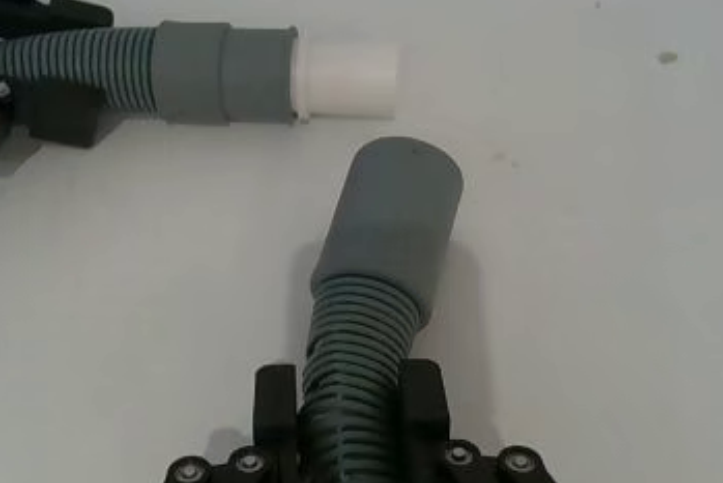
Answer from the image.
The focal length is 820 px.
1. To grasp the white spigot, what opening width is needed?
17 millimeters
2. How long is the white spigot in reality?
24 millimeters
